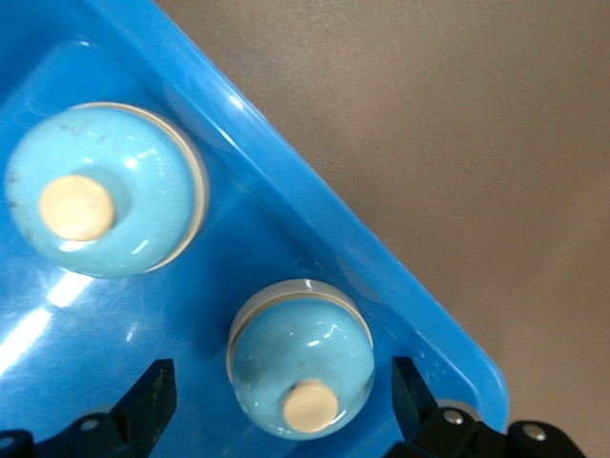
For the TCP to aim directly at the tray @ <79, 336>, the required in-plane correction is 9 cm left and 1 cm up.
From where the picture was taken, the tray @ <79, 336> is about 16 cm away.
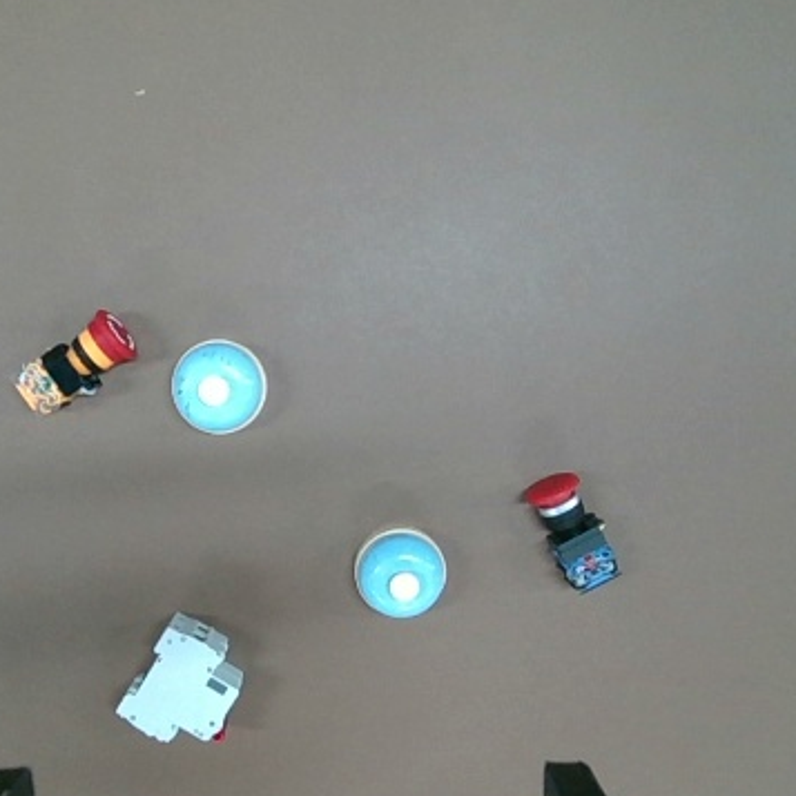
For the TCP to aim directly at the red cap @ <110, 335>, the required in-plane correction is 14 cm left and 10 cm up.
From where the picture was taken, the red cap @ <110, 335> is about 56 cm away.
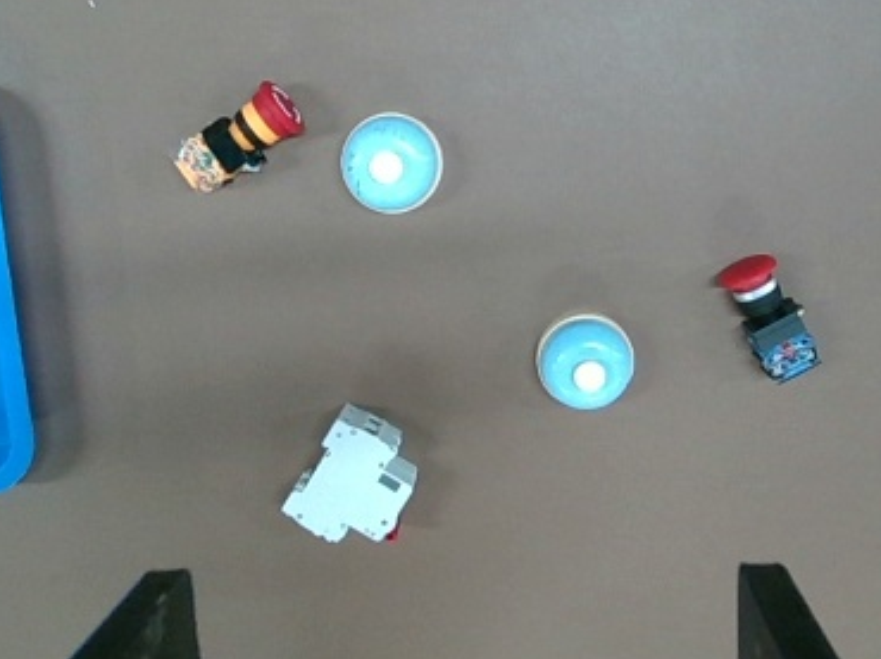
For the TCP to aim directly at the red cap @ <275, 108>, the required in-plane correction is 14 cm left and 10 cm up.
From where the picture was taken, the red cap @ <275, 108> is about 56 cm away.
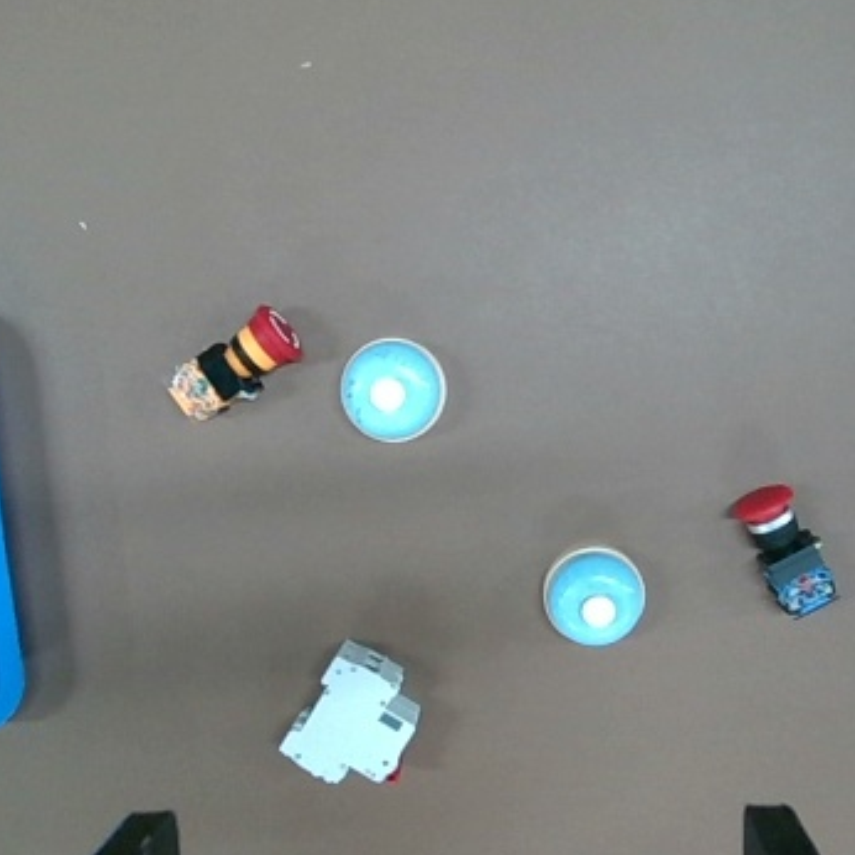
For the TCP to aim directly at the red cap @ <268, 327>, the required in-plane correction is 14 cm left and 10 cm up.
From where the picture was taken, the red cap @ <268, 327> is about 56 cm away.
